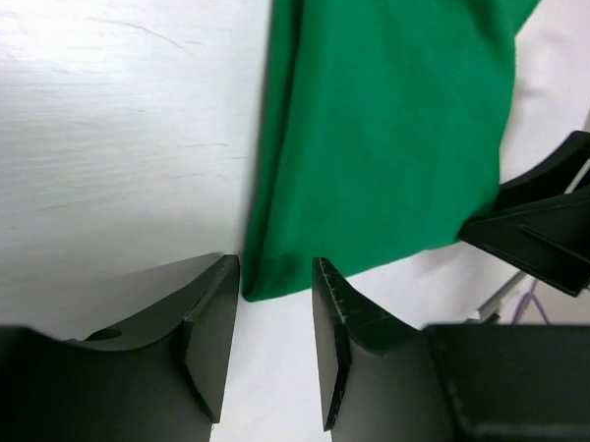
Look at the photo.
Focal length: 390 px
How far away does point (305, 390) sit from the point where this was shot (mm)? Digits only.
=> 238
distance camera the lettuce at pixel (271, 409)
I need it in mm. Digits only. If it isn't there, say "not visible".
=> not visible
